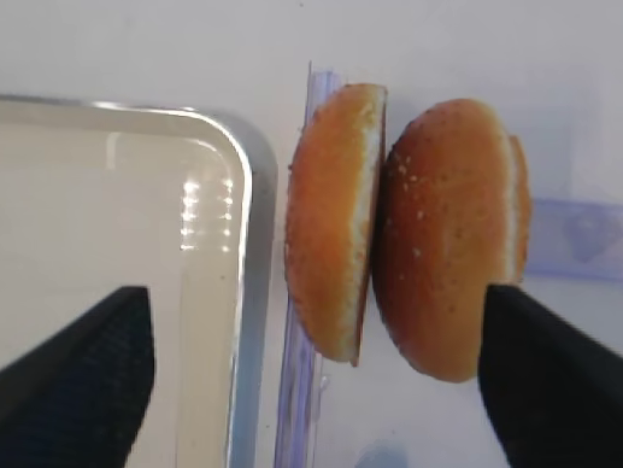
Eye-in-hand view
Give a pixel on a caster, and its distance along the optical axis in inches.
caster not found
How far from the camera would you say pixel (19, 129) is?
10 inches
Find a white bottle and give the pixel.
no white bottle in view
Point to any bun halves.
(416, 233)
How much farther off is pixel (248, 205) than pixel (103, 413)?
6 inches
